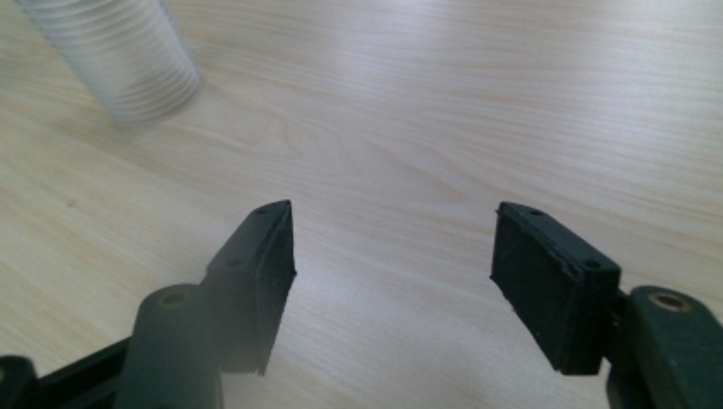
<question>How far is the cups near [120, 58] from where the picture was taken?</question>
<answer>~22.1 cm</answer>
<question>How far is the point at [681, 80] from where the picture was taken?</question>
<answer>~21.8 cm</answer>
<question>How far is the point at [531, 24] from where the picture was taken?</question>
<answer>~27.1 cm</answer>
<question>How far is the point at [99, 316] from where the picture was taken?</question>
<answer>~17.1 cm</answer>
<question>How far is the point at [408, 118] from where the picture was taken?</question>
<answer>~22.6 cm</answer>
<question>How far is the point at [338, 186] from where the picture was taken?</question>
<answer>~20.0 cm</answer>
